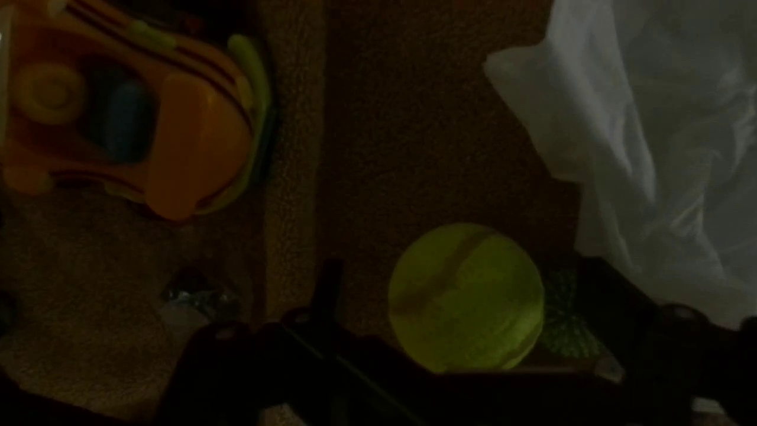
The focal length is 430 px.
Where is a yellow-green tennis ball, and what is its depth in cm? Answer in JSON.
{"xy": [466, 290], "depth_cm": 15.3}
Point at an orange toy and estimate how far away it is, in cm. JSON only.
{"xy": [190, 176], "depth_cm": 14.6}
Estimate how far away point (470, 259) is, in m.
0.157
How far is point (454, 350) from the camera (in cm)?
15.6
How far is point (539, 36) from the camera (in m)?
0.164
